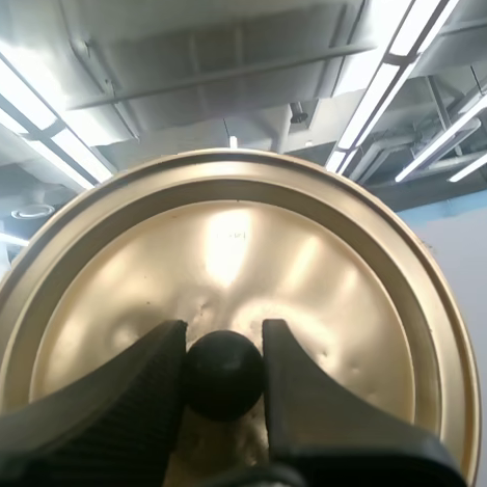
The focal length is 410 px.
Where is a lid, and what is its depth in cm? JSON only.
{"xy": [213, 238], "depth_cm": 14.6}
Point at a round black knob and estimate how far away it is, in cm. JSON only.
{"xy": [222, 373], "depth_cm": 11.6}
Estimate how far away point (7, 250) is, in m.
4.056
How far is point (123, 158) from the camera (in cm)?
372.1
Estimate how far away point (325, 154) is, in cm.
465.2
